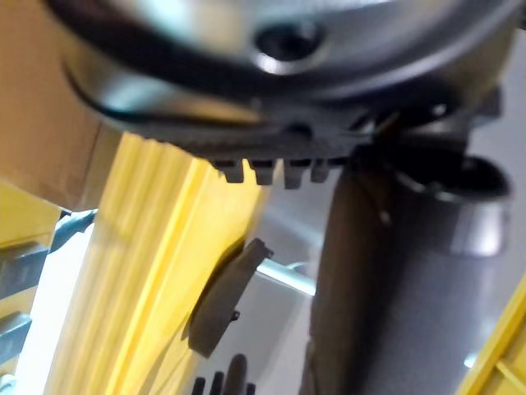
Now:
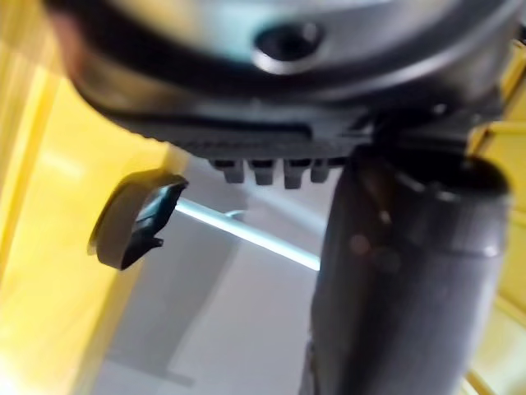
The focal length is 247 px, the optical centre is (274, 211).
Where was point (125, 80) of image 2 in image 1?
moved
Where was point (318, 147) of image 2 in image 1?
on the gripper
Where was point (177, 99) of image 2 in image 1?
on the gripper
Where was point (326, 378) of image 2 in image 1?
on the gripper
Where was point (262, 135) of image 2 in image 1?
on the gripper
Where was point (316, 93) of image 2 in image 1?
on the gripper
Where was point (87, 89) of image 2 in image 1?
on the gripper
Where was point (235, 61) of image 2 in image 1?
moved
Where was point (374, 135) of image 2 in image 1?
on the gripper
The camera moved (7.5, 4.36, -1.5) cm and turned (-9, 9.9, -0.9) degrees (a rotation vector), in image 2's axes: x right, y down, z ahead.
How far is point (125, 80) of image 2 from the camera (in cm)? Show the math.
Match in image 1: it moved, so can't triangulate
Depth by eye ≈ 4.5 cm
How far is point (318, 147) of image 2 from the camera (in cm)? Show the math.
Match in image 1: it moves with the camera, so can't triangulate
Depth by eye ≈ 6.5 cm
